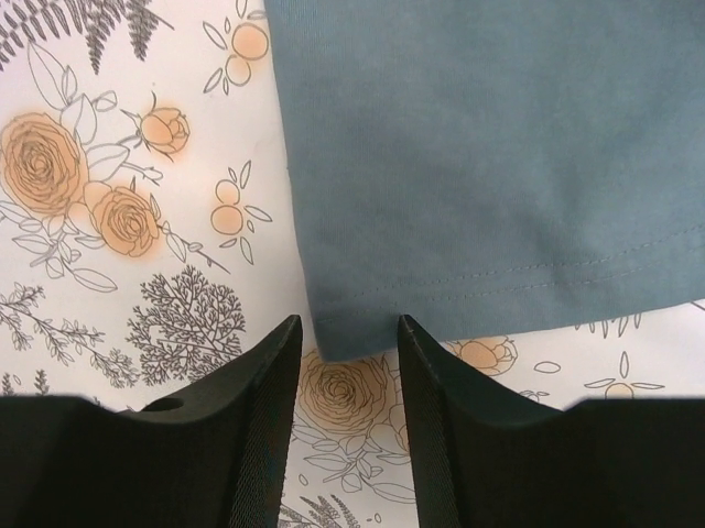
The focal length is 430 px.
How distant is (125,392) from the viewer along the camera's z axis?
0.611ft

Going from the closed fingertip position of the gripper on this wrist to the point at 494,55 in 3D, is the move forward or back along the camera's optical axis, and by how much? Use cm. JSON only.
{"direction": "back", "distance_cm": 2.0}

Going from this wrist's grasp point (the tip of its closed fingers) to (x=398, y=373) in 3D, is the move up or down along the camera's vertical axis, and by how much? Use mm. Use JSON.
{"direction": "down", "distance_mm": 20}

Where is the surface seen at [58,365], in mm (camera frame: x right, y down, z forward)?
(-130, 43, 190)

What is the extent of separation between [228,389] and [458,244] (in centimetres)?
9.1

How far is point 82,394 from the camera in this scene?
19.1cm

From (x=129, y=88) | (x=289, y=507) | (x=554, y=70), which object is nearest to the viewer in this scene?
(x=554, y=70)

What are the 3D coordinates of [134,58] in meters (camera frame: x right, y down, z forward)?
(-0.077, -0.074, 0.151)

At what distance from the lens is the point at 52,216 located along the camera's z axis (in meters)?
0.17

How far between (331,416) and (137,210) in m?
0.11

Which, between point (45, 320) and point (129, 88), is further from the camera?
point (45, 320)

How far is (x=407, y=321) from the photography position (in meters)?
0.14

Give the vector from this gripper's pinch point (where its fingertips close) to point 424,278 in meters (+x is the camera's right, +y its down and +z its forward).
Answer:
(0.026, -0.016, 0.000)

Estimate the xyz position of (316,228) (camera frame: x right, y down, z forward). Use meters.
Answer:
(-0.013, -0.014, 0.153)

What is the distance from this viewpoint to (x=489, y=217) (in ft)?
0.46

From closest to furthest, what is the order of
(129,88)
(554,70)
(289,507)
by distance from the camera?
(554,70), (129,88), (289,507)

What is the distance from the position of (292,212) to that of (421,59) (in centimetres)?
6.5

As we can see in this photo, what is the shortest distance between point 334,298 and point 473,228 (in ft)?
0.18

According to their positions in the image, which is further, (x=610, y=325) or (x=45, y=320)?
(x=45, y=320)

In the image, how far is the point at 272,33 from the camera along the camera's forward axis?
0.459 ft

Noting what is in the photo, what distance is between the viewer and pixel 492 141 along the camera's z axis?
0.14 m

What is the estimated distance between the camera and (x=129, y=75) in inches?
6.01

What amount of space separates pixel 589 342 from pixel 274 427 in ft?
0.36

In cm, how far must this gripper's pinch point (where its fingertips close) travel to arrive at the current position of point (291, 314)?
2.6

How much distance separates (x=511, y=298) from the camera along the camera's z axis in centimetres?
14.6

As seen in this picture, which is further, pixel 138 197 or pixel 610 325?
pixel 138 197

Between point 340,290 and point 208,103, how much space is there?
0.08 m
